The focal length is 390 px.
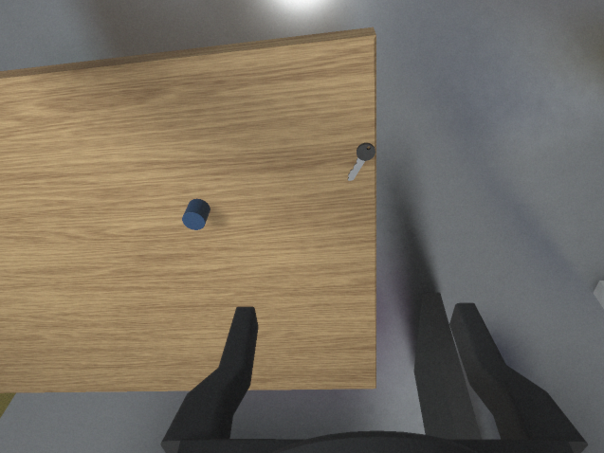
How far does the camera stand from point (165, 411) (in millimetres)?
2285

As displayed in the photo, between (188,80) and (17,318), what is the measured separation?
19.99 inches

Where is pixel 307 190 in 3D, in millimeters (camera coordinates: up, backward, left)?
(40, -422, -6)

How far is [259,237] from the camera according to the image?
0.471 meters

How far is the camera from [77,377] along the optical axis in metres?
0.720

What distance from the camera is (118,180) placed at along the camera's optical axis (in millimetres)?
427

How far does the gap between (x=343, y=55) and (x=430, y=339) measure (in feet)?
4.206

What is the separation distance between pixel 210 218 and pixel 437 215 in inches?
38.05

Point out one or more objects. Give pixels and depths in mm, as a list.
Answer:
- cylinder [196,214]: 419 mm
- key [361,158]: 390 mm

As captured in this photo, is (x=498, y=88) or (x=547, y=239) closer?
(x=498, y=88)

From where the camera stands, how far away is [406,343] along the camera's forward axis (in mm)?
1718

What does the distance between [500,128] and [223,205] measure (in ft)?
2.974

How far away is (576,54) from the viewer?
924mm

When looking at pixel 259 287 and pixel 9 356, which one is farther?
pixel 9 356

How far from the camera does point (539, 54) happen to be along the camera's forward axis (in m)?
0.928

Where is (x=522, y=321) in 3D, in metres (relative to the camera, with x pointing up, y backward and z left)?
(-0.386, -1.579, -0.895)

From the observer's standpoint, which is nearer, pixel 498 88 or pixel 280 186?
pixel 280 186

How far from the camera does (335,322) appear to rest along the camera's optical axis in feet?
1.877
